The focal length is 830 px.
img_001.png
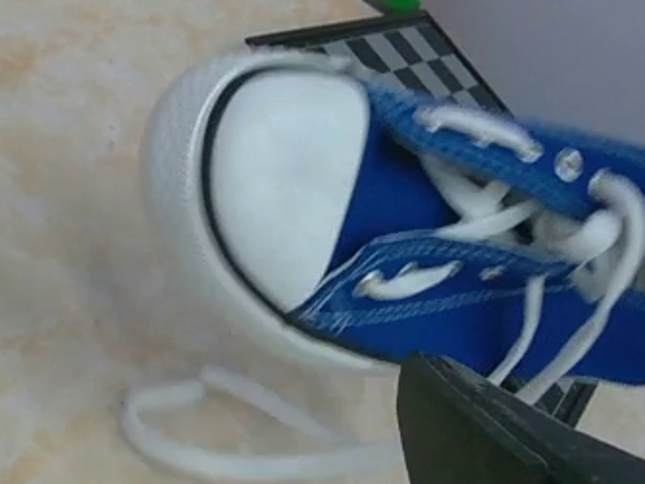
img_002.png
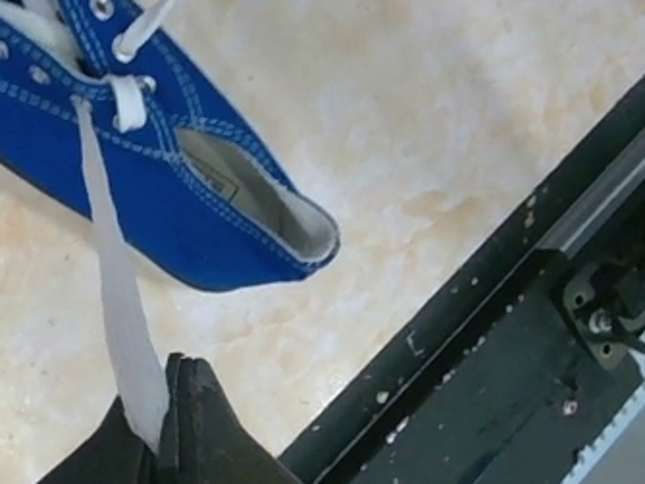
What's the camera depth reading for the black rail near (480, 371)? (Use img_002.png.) The camera is 485 mm from the black rail near (480, 371).
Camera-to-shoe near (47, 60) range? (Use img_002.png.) About 274 mm from the camera.
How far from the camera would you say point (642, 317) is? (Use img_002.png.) 536 mm.
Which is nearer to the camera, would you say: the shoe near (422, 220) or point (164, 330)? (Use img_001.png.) The shoe near (422, 220) sits closer.
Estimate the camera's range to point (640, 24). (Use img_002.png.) Approximately 529 mm.
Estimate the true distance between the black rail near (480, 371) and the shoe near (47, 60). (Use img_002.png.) About 308 mm, straight-line.
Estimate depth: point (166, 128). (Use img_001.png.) Maybe 233 mm.
